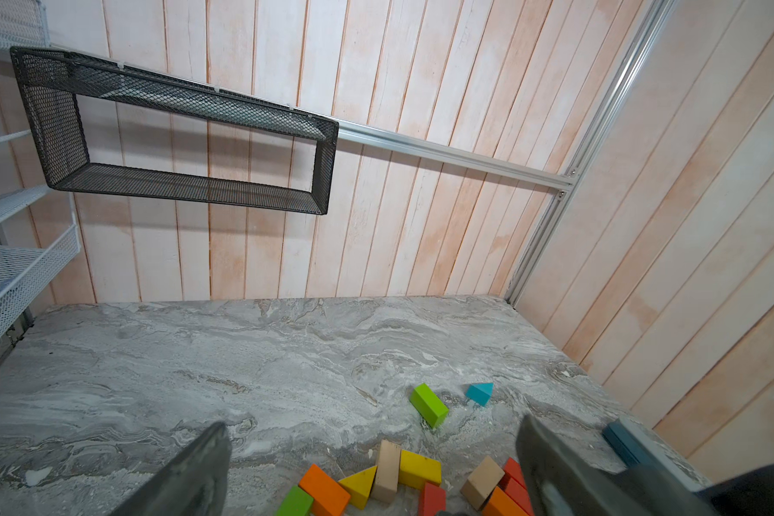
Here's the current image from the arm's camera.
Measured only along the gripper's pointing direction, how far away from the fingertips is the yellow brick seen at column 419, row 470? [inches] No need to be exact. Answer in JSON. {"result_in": 7}
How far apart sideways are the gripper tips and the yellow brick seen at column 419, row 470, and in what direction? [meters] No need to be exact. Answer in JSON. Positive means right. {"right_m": 0.06}
